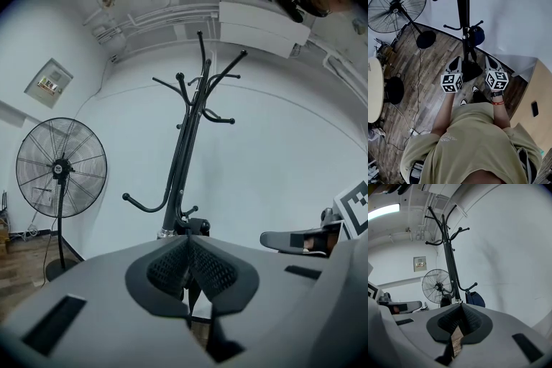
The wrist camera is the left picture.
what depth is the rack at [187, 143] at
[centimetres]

31.2 centimetres.

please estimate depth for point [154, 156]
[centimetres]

Somewhere near 83.0 centimetres.

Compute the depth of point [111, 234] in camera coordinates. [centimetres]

I'd estimate 81.4 centimetres.

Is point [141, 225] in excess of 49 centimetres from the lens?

yes

